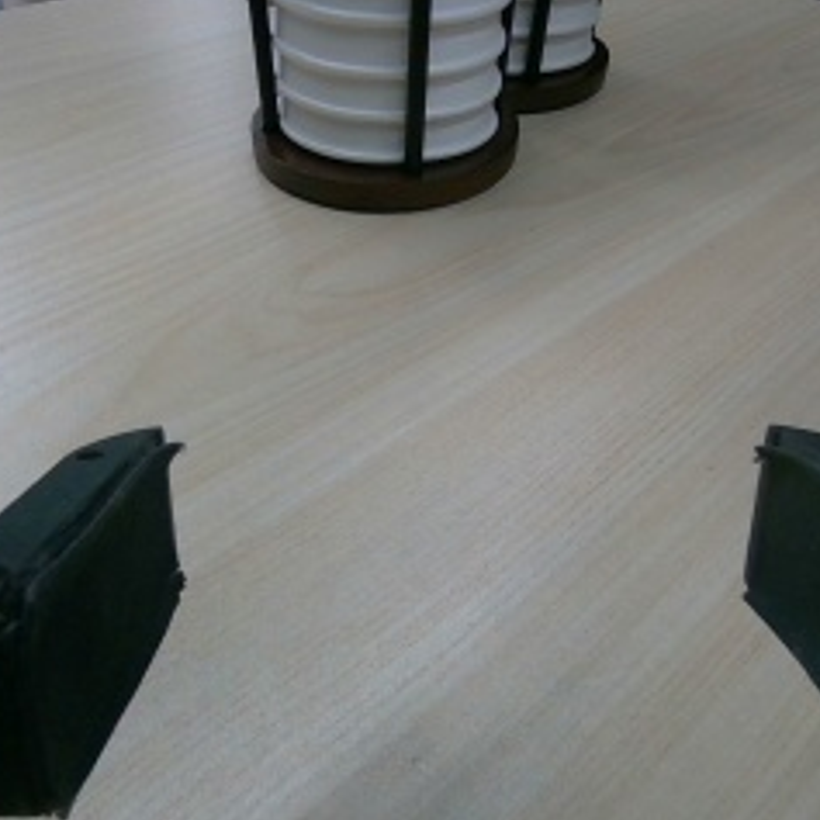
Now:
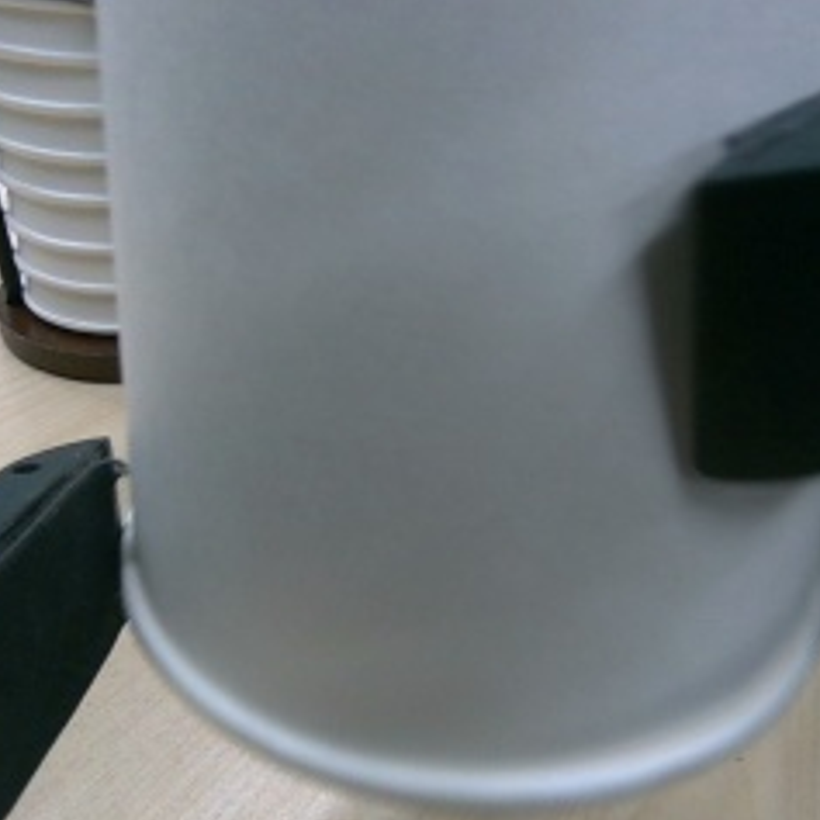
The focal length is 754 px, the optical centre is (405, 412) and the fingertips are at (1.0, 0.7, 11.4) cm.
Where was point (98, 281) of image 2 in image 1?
[369, 108]
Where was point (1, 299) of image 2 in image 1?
[258, 126]
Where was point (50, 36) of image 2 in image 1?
out of view
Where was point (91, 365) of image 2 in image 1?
[350, 192]
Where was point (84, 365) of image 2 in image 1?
[343, 191]
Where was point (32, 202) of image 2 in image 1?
[303, 20]
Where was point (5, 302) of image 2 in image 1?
[261, 129]
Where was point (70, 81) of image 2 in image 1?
out of view
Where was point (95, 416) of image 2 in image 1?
[352, 242]
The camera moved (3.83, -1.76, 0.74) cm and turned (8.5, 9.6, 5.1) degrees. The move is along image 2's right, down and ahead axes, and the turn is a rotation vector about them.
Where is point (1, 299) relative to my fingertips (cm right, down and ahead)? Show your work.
Match in image 1: (258, 126)
Lens distortion: small
Without the rotation = (258, 126) rotated by (-8.5, -9.6, -5.1) degrees = (110, 257)
Disparity in x = 110 - 1 = 109 px
Pixels from centre = 110 - 405 = -295 px
Depth = (focal length * move right - pixels from centre * move ahead) / disparity = (754 * 3.83 - (-295) * 0.74) / 109 = (2887.82 - (-218.3)) / 109 = 3106.12 / 109 = 28.5 cm
Right of the camera = (x - centre x) * depth / focal length = (1 - 405) * 28.5 / 754 = -15.3 cm
Down from the camera = (y - centre y) * depth / focal length = (299 - 412) * 28.5 / 754 = -4.3 cm
Offset = (right, down, depth) - fingertips = (-15.3, -4.3, 28.5) - (1.0, 0.7, 11.4) = (-16.3, -5.0, 17.1) cm
If I closed now, would that point be between the fingertips? no
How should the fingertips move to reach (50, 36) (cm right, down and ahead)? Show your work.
Match in image 1: out of view, so can't triangulate
Estimated depth: about 21.1 cm
Right of the camera: about -10.1 cm
Down from the camera: about -10.7 cm
Offset = (right, down, depth) - fingertips = (-10.1, -10.7, 21.1) - (1.0, 0.7, 11.4) = (-11.1, -11.4, 9.7) cm
If I closed now, would that point be between the fingertips? no
